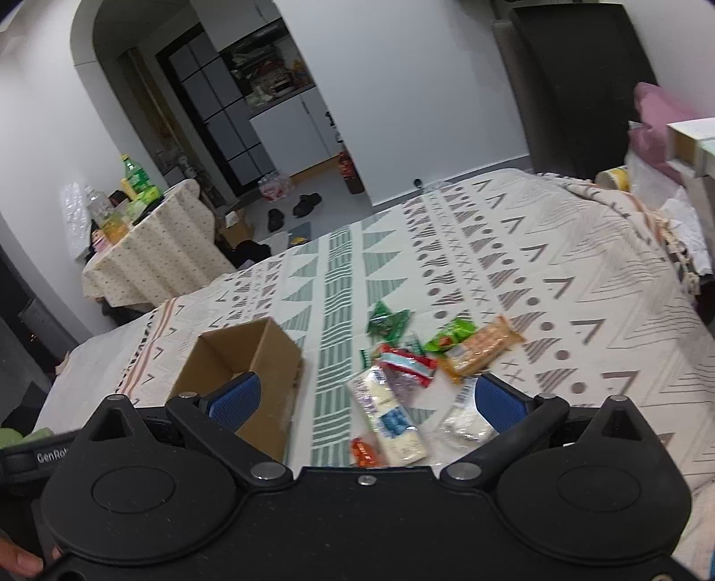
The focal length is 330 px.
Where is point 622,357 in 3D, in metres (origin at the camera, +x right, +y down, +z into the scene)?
(0.272, 0.068, 0.273)

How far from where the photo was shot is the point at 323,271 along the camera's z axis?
67.7cm

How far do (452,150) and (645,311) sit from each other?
145.1cm

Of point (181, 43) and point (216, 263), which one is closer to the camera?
point (216, 263)

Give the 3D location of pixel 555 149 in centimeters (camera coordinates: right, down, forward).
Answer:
(41.3, -31.7, 59.5)

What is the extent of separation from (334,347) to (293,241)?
1.538 metres

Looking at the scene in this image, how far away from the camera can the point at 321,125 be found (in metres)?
2.500

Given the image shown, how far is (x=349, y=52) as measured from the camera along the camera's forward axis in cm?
120.8

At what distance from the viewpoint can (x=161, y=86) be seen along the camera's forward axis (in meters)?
2.454

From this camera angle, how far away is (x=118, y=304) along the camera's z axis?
3.020 feet

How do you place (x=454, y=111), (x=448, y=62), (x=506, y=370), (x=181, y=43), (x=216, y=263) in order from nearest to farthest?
(x=506, y=370) < (x=216, y=263) < (x=448, y=62) < (x=454, y=111) < (x=181, y=43)

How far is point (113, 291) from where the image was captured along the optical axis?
907 mm

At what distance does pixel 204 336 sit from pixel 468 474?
50.6 centimetres

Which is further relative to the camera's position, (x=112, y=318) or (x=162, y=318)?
(x=112, y=318)

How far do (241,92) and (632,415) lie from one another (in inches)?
137.57

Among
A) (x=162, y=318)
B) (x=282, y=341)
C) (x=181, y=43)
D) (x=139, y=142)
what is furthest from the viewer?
(x=181, y=43)

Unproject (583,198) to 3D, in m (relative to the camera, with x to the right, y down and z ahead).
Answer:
(0.360, -0.158, 0.453)

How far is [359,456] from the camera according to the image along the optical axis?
12.41 inches

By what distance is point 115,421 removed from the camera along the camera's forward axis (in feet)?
0.227

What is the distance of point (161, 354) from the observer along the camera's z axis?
0.715m

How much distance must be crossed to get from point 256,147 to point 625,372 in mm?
3505

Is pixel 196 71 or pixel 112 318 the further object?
pixel 196 71

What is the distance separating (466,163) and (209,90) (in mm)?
2690
